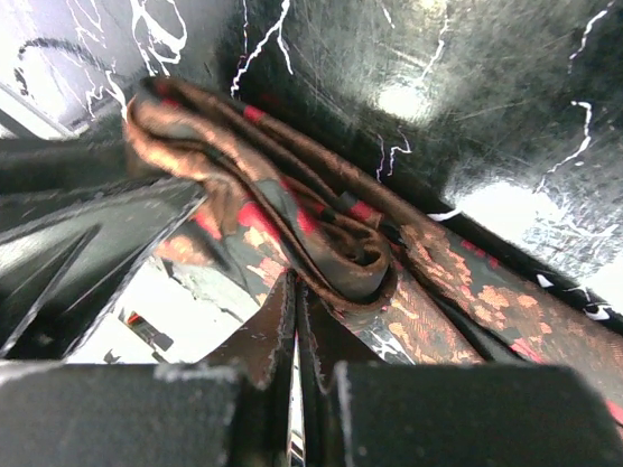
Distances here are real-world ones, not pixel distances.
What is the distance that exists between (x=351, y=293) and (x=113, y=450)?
0.100 m

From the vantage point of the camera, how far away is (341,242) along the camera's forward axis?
124mm

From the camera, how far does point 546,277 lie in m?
0.113

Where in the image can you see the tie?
[331, 233]

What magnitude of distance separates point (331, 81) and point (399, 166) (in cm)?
2.9

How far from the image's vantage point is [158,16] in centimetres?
13.4

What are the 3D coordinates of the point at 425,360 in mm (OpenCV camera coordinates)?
(42, 47, 164)

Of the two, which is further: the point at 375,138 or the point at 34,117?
the point at 34,117

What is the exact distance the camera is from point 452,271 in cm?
12.6

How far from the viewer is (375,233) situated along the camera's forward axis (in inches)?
4.85

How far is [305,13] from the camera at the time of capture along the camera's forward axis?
0.100 meters

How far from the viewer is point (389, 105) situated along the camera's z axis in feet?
0.343

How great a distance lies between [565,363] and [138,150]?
14.0 cm

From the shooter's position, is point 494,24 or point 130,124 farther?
point 130,124

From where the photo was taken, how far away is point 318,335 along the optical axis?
9.2 cm

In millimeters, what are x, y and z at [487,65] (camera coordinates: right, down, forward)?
(34, -32, 83)

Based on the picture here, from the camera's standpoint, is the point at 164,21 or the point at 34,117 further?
the point at 34,117

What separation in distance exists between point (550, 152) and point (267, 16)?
7.3 cm
